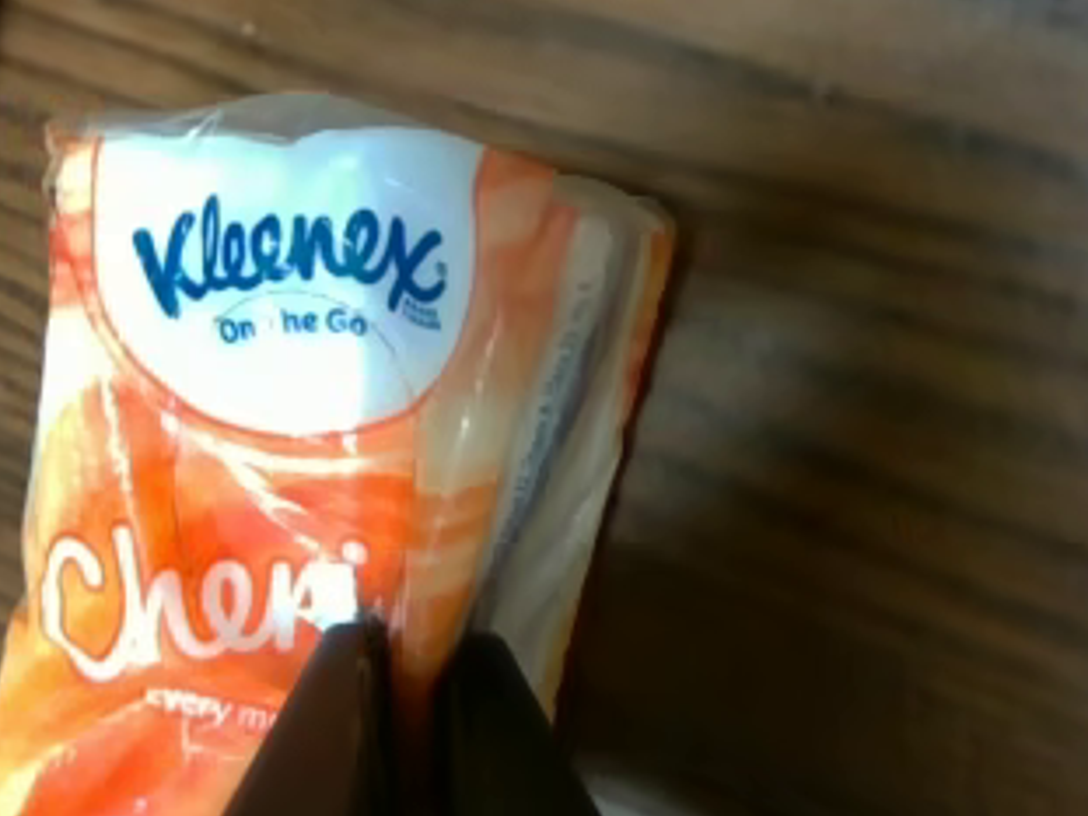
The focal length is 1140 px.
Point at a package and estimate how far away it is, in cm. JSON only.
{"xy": [358, 295], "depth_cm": 8.1}
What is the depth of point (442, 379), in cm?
8.3
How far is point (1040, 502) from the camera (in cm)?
9.4
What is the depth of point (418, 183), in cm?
8.1
